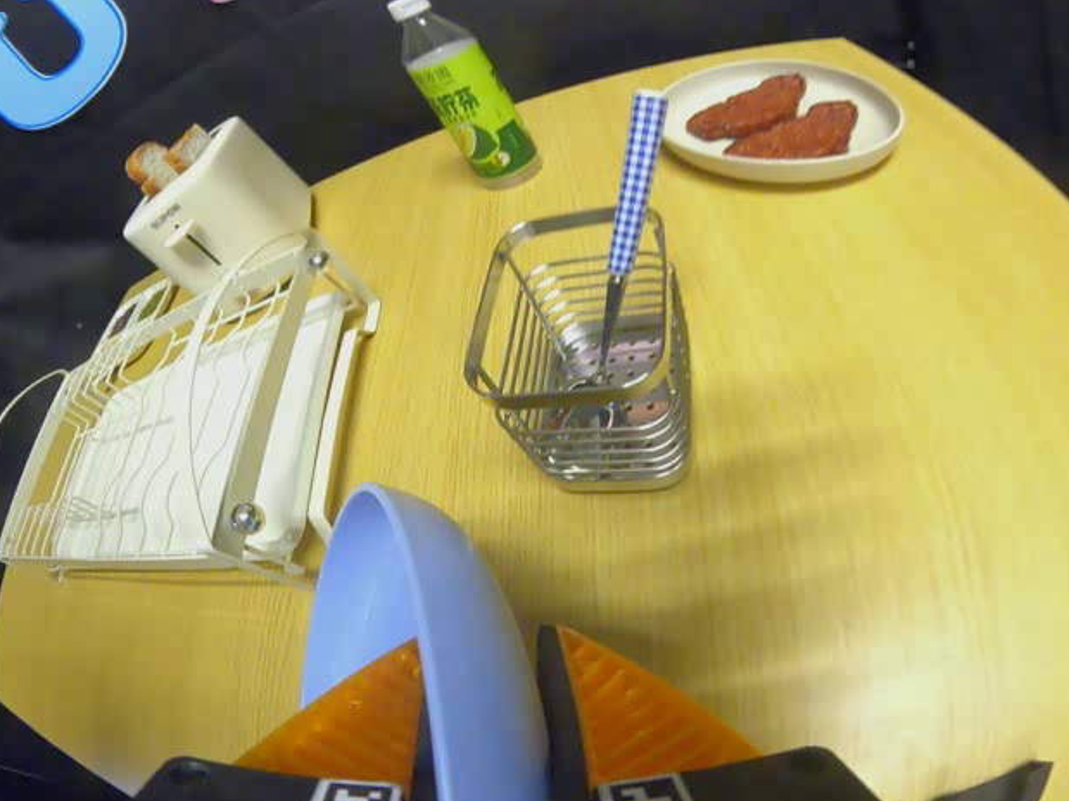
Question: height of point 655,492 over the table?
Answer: 0.0 cm

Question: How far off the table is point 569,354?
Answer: 1.7 cm

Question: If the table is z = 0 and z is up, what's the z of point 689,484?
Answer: 0.0 cm

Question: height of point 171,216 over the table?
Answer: 15.3 cm

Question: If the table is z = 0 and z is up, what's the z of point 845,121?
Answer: 2.3 cm

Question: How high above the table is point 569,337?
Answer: 2.3 cm

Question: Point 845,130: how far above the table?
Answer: 2.1 cm

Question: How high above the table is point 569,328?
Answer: 2.6 cm

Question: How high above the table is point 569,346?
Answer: 2.0 cm

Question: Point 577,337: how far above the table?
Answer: 1.9 cm

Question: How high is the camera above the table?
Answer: 23.4 cm

